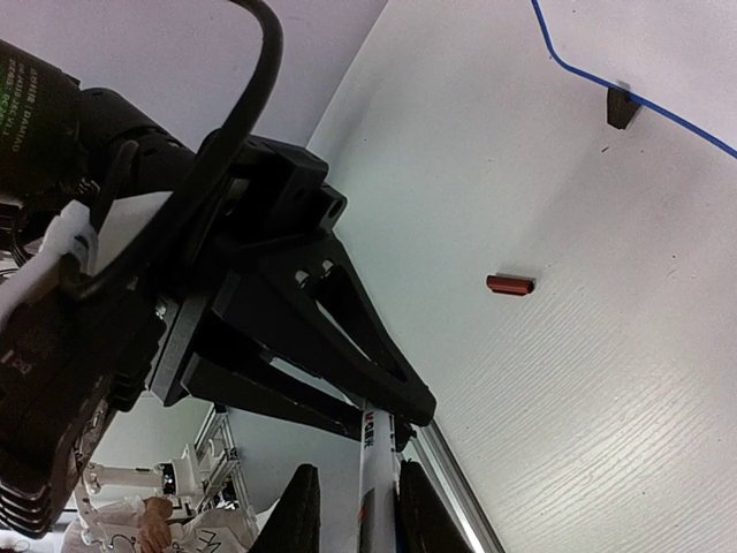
Give me the difference in range between point (211, 477) and point (176, 123), the first being farther.
Answer: Something like 25.7 centimetres.
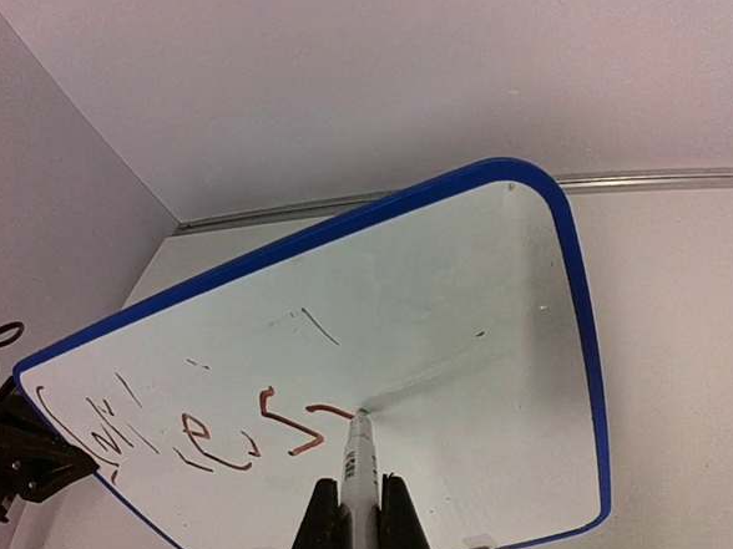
Give me the difference in range between point (702, 233) and point (368, 268), the first being farther.
Answer: Something like 15.8 centimetres.
